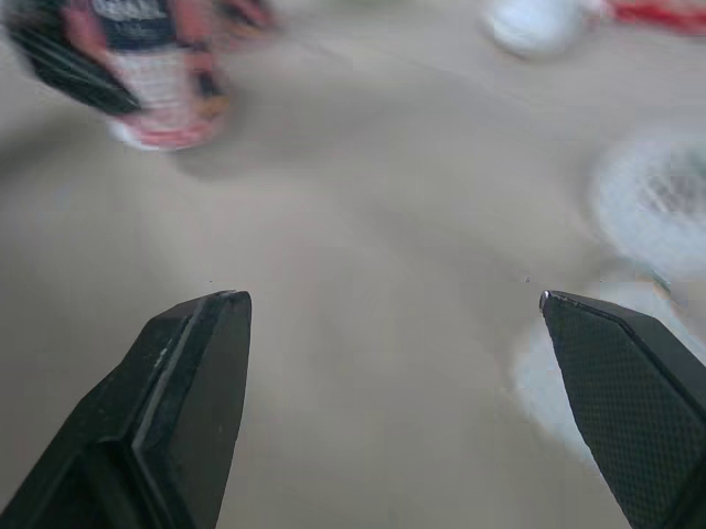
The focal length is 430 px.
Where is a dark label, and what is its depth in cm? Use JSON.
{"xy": [136, 24], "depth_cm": 22.5}
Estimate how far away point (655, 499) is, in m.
0.064
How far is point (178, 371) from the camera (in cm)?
6.2
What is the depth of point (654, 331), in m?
0.072
